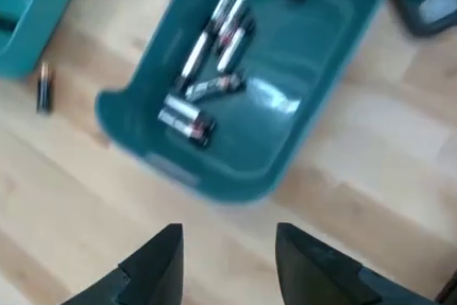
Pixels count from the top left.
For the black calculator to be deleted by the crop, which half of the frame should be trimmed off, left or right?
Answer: Right.
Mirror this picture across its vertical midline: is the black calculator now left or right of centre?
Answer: Left.
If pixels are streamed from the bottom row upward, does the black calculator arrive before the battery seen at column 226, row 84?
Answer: No.
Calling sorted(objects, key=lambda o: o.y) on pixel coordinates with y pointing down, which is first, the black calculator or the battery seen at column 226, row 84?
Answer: The black calculator.
